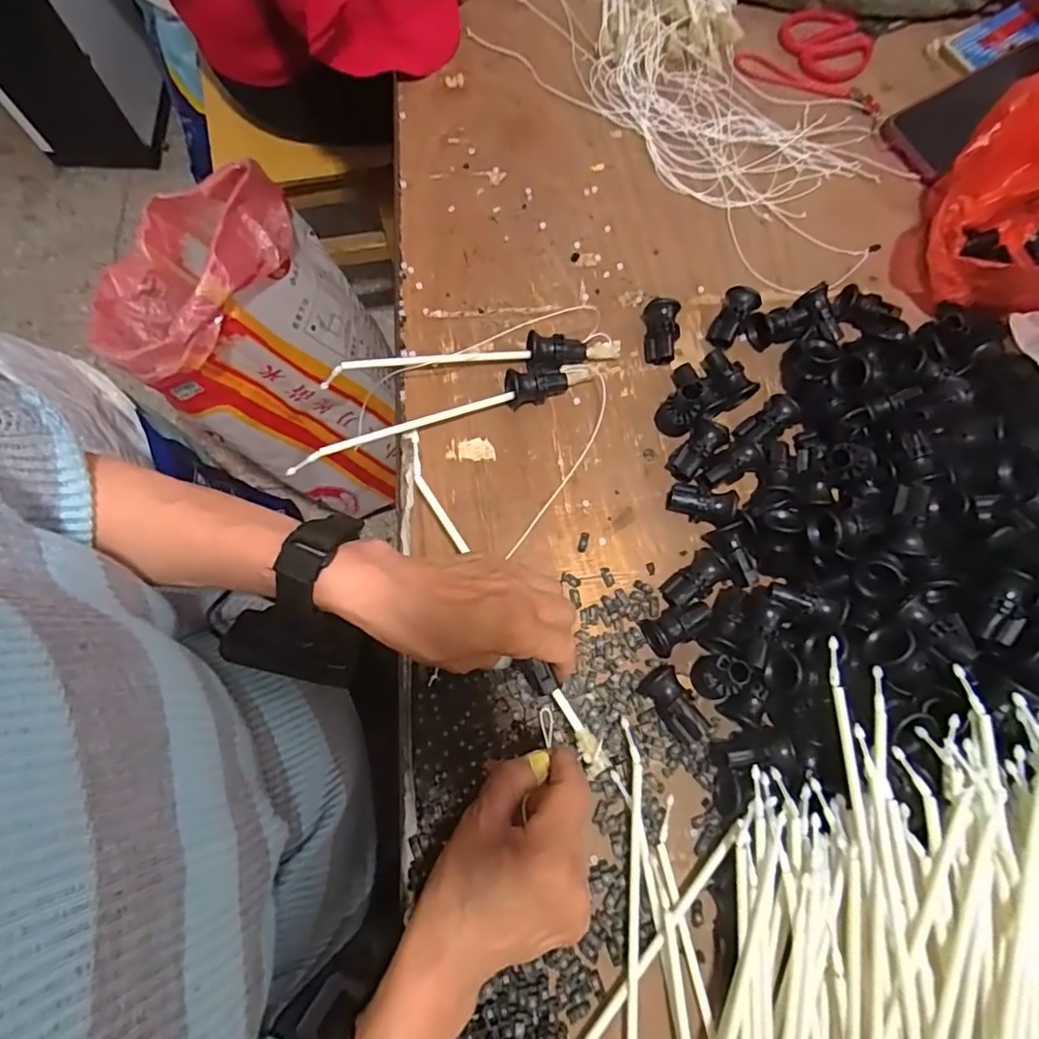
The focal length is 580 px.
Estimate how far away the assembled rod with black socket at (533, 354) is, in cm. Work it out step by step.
Endpoints: (330, 371), (620, 344)
Actual size: about 23.3 cm
Size in pixels = sqrt((620 - 330)^2 + (371 - 344)^2) = 291 px
Distance from the camera = focal length * actual size / size in pixels = 580 * 23.3 / 291 = 46.4 cm
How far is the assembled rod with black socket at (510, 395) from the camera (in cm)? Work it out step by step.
Endpoints: (288, 468), (592, 377)
Actual size: about 24.7 cm
Size in pixels = sqrt((592 - 288)^2 + (468 - 377)^2) = 317 px
Distance from the camera = focal length * actual size / size in pixels = 580 * 24.7 / 317 = 45.2 cm
